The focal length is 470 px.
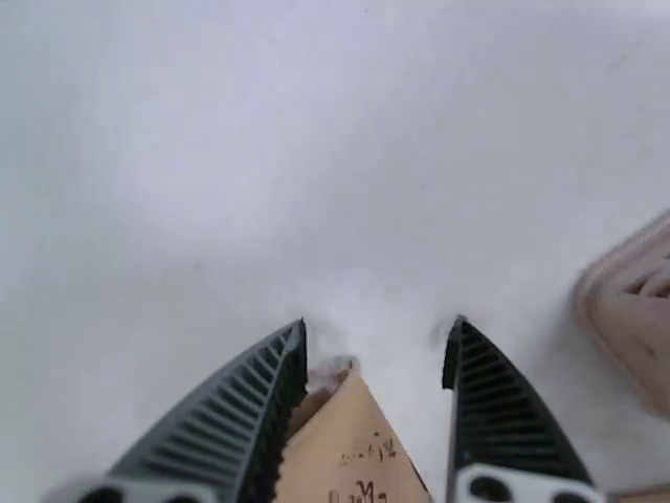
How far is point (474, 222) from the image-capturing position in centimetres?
18.8

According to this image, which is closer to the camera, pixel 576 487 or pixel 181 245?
pixel 576 487

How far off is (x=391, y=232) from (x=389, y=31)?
8.1 cm

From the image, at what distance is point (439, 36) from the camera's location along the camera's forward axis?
19.0cm

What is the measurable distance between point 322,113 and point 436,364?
0.367 feet

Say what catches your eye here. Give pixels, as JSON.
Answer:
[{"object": "printed cup", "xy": [351, 452]}]

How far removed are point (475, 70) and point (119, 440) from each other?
214 mm

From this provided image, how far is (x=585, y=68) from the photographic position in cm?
18.3

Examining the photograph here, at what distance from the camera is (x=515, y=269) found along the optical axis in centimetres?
18.6

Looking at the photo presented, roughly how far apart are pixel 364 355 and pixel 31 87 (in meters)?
0.19

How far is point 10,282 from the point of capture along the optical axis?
21.2 centimetres

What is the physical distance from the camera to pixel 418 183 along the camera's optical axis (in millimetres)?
191

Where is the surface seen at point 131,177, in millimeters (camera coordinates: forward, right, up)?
(205, -88, 32)

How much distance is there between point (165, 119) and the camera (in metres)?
0.20

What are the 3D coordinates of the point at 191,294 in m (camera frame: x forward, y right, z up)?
(0.202, -0.061, -0.018)

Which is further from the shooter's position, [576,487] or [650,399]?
[650,399]

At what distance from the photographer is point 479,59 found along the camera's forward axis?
0.19 metres

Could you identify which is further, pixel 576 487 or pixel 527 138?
pixel 527 138
